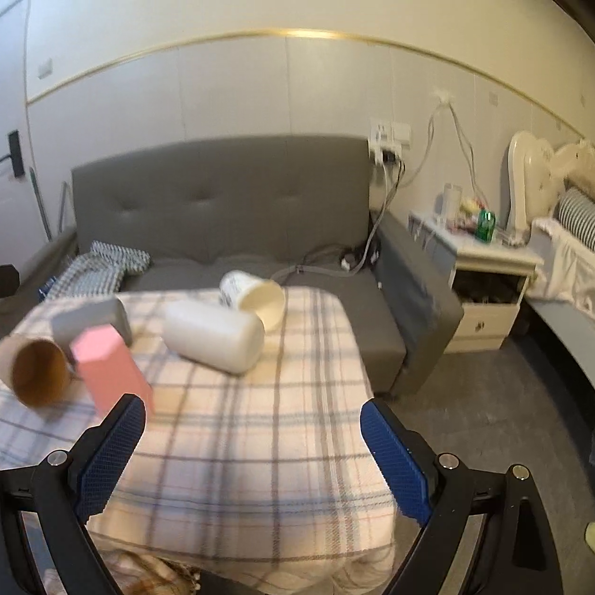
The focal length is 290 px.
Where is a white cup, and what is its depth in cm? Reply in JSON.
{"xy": [244, 291], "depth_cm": 35.9}
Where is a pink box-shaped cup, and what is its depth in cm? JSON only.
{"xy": [105, 363], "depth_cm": 23.0}
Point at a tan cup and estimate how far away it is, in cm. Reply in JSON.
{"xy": [31, 366], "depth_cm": 32.4}
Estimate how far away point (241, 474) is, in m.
0.231
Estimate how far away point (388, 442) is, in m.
0.084
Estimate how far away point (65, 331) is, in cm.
31.8
